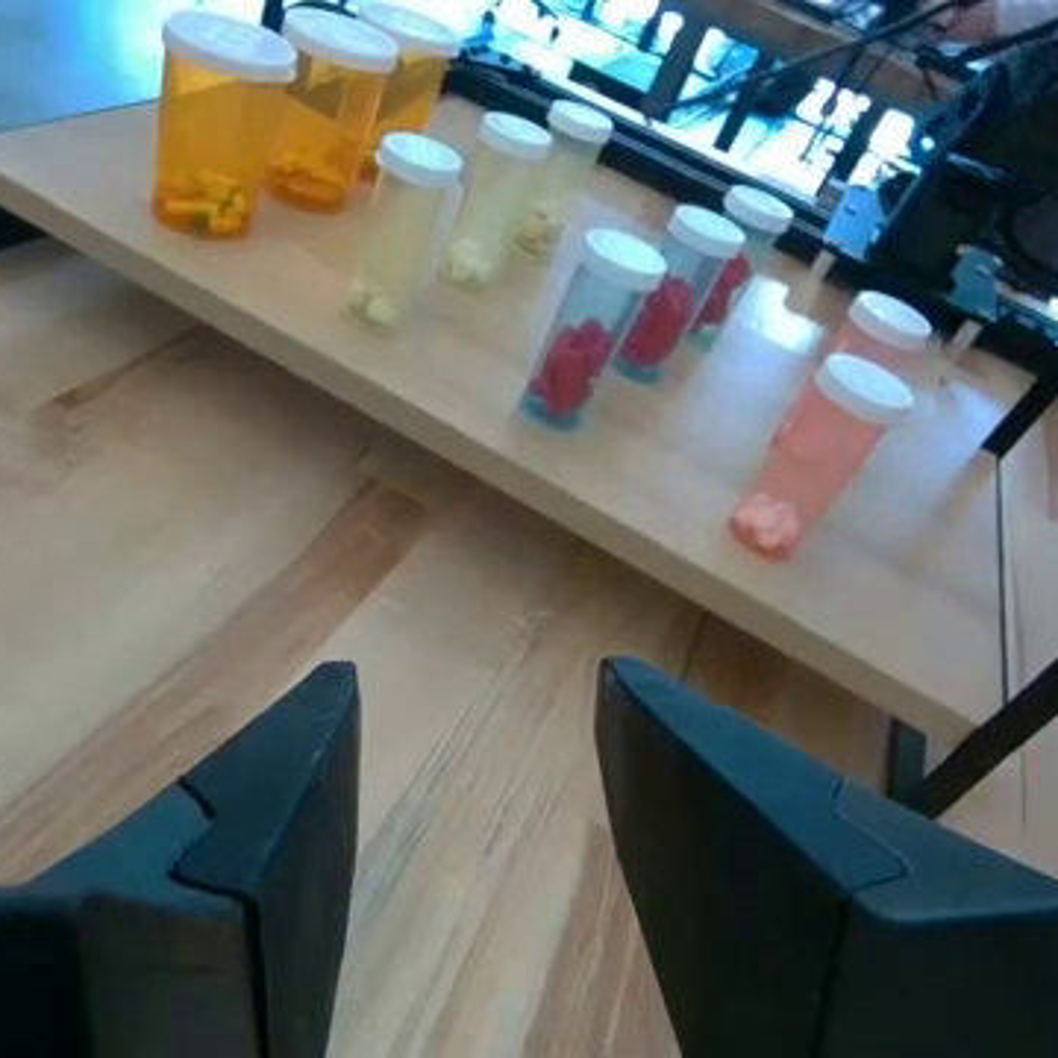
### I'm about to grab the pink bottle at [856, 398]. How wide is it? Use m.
Approximately 0.025 metres.

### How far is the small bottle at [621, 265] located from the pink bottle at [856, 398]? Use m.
Approximately 0.075 metres.

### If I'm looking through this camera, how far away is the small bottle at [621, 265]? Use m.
Approximately 0.277 metres.

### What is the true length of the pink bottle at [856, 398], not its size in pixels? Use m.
Approximately 0.064 metres.

